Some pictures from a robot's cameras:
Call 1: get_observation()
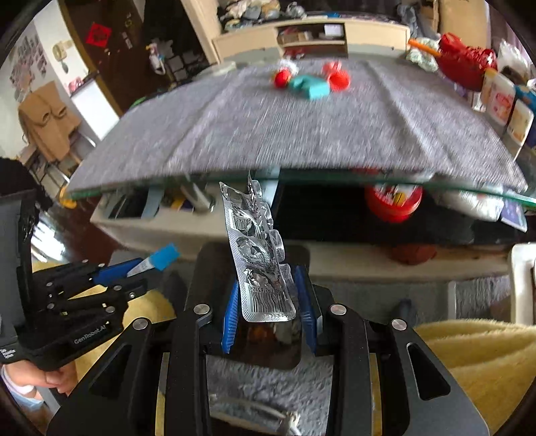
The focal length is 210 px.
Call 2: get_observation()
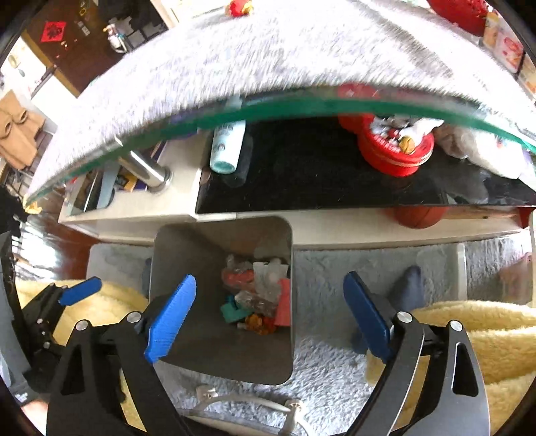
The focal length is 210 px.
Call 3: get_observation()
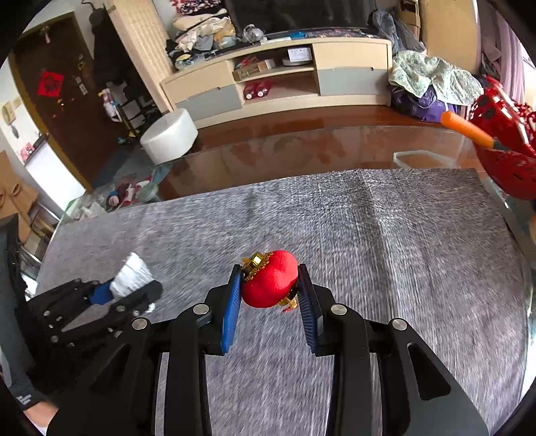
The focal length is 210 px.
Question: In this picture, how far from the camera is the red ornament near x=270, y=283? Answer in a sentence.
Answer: From the lens, the red ornament near x=270, y=283 is about 10 cm away.

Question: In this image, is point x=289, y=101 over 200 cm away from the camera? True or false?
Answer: False.

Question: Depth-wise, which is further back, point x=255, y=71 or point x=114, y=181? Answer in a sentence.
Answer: Of point x=255, y=71 and point x=114, y=181, the one farther from the camera is point x=114, y=181.

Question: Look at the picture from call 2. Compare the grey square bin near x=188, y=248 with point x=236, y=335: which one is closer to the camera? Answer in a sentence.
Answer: Of the grey square bin near x=188, y=248 and point x=236, y=335, the shallower in depth is the grey square bin near x=188, y=248.

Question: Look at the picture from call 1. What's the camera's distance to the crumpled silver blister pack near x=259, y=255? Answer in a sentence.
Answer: The estimated depth of the crumpled silver blister pack near x=259, y=255 from the camera is 13 cm.

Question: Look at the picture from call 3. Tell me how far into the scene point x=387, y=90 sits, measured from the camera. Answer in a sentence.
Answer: The estimated depth of point x=387, y=90 from the camera is 94 cm.

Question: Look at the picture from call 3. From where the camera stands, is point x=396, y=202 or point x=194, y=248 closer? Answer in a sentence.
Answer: Of point x=396, y=202 and point x=194, y=248, the lower depth value goes to point x=396, y=202.

